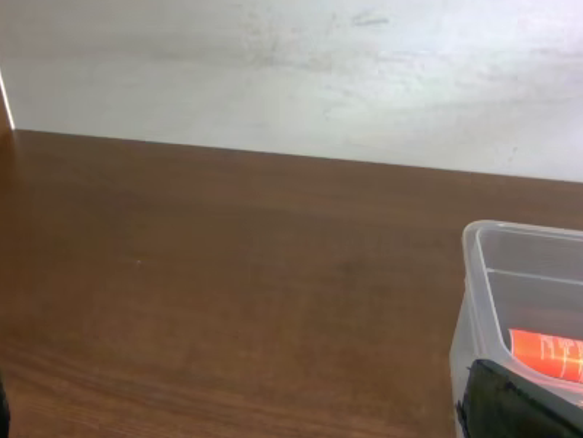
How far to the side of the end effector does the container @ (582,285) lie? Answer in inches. 8.3 inches right
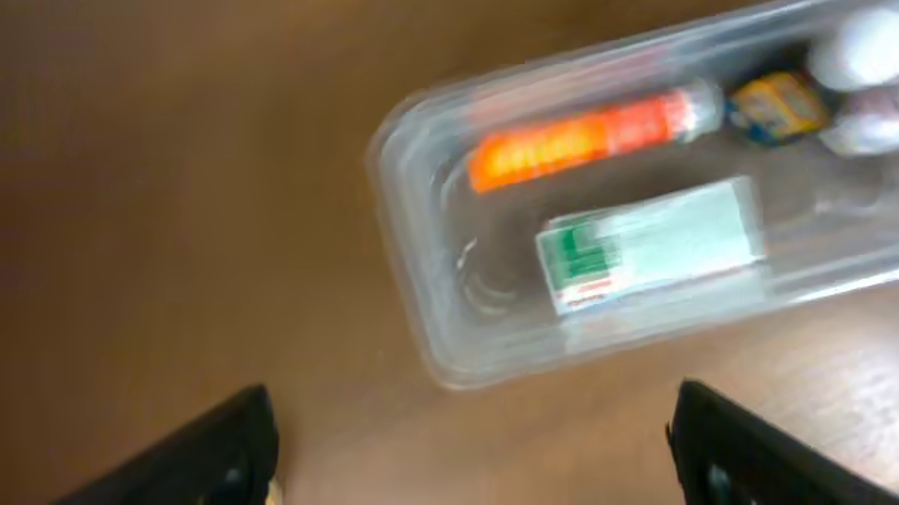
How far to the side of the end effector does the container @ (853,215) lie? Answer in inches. 9.6 inches right
